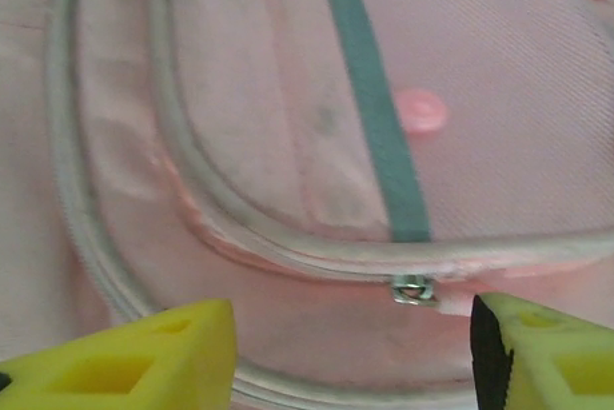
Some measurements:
Which is nearer to the fingers' tips: the bag at [284, 60] or the metal zip slider at [411, 287]?
metal zip slider

